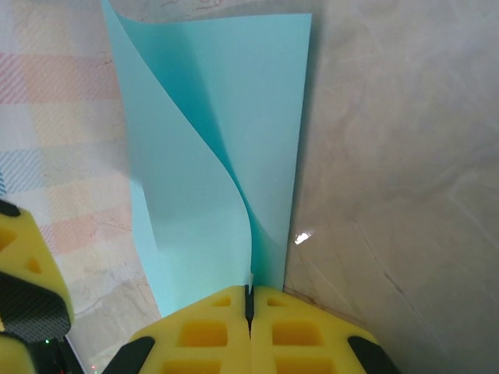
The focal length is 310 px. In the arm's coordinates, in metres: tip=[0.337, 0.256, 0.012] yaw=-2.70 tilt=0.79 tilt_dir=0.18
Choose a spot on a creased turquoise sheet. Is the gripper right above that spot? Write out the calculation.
Creased turquoise sheet: pixel (212, 89)
Spot straight below the gripper: (257, 299)
Error right in the image: about -0.014 m
Error up in the image: about 0.062 m
Image right, in the arm's axes = (cos(yaw), sin(yaw)) = (cos(-2.70), sin(-2.70)) = (-0.904, -0.427)
Image up, in the arm's axes = (-sin(yaw), cos(yaw)) = (0.427, -0.904)
Move = error right * image right + error up * image up = -0.014 * (-0.904, -0.427) + 0.062 * (0.427, -0.904) = (0.039, -0.050) m
New position = tip + move = (0.337, 0.256) + (0.039, -0.050) = (0.376, 0.206) m
Length of the move = sqrt(0.039^2 + (-0.050)^2) = 0.063 m
Lined up (within 0.02 m)? 0.063 >= 0.02, so no
